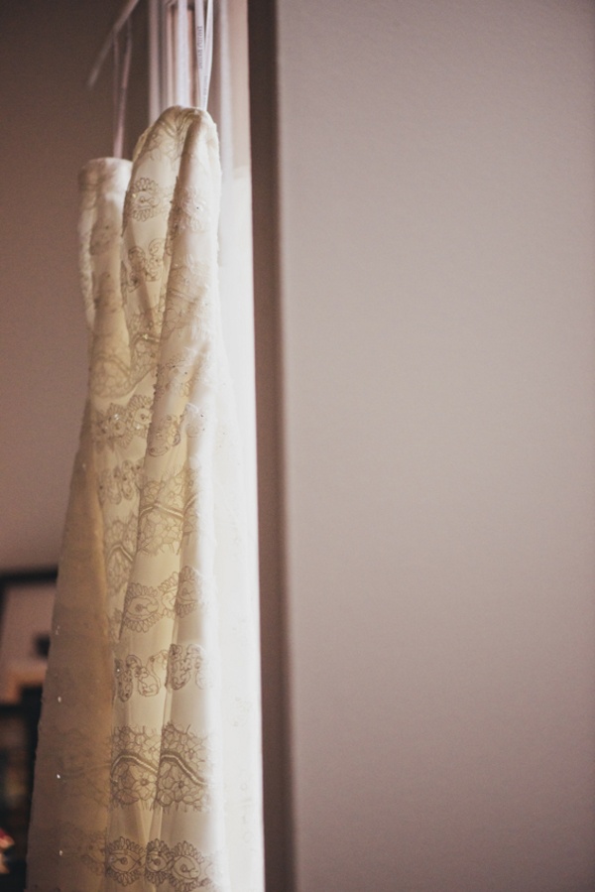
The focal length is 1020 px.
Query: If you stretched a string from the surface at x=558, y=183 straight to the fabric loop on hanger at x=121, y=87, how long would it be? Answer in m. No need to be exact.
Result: Around 0.42 metres, point to point.
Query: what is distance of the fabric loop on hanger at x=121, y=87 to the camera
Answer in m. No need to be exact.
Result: It's roughly 0.98 metres from the lens.
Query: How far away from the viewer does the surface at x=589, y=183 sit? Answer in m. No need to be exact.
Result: The depth is 0.91 metres.
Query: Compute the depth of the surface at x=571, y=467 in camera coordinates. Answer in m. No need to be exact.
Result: Roughly 0.88 metres from the viewpoint.
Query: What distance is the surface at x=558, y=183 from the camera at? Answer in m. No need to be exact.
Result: Roughly 0.90 metres.
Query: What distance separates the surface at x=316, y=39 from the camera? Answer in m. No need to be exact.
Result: Depth: 0.85 metres.
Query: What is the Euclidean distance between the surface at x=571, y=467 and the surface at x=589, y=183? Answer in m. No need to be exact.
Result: Around 0.25 metres.
